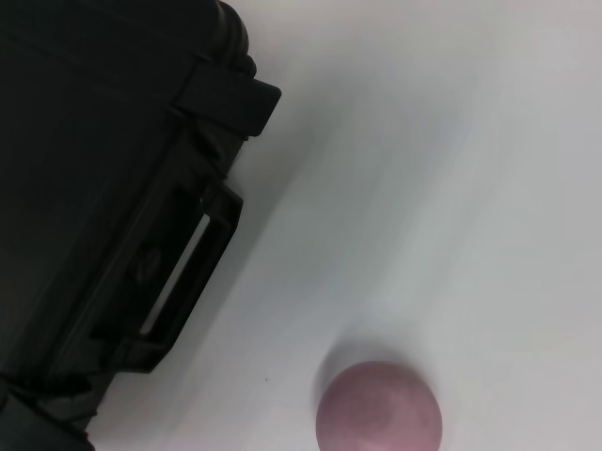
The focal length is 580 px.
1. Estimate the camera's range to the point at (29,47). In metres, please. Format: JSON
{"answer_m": 0.272}
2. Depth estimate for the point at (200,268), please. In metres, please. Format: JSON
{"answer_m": 0.335}
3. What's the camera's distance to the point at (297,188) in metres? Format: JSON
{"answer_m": 0.353}
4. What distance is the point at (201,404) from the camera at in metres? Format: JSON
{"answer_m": 0.347}
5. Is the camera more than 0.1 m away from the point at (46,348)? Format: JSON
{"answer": true}
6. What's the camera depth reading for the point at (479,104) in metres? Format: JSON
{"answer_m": 0.351}
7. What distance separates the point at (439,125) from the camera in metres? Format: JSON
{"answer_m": 0.351}
